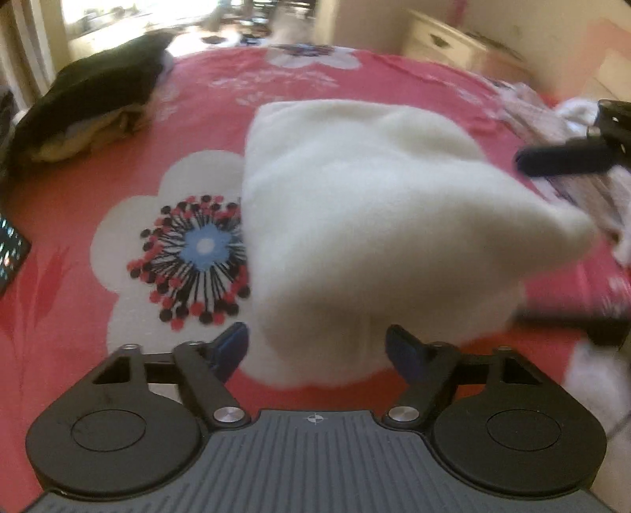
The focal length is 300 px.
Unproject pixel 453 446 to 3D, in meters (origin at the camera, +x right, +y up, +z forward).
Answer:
(0.029, -0.039, 0.048)

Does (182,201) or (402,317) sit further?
(182,201)

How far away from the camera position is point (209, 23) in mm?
1453

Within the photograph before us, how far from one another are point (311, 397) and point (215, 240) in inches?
5.84

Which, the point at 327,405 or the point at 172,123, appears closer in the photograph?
the point at 327,405

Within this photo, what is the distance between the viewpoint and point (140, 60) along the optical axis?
10.74 inches

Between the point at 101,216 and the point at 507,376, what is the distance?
1.093 ft

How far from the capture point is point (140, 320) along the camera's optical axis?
192 millimetres

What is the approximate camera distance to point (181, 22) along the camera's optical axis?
6.436 feet

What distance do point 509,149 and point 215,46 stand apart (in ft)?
6.91

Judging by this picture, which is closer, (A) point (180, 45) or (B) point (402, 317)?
(B) point (402, 317)

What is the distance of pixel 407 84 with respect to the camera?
48.7cm

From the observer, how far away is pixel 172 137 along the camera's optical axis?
0.31 meters

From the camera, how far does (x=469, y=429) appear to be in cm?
5.2

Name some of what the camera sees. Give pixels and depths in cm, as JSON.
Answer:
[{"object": "white fleece garment", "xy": [375, 221], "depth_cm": 12.9}, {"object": "pink flowered bed", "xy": [79, 316], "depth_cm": 18.3}]

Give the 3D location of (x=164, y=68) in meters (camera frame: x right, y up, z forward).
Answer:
(-0.215, 0.269, 0.308)

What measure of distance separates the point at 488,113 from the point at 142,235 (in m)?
0.64

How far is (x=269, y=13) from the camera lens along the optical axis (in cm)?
137.5
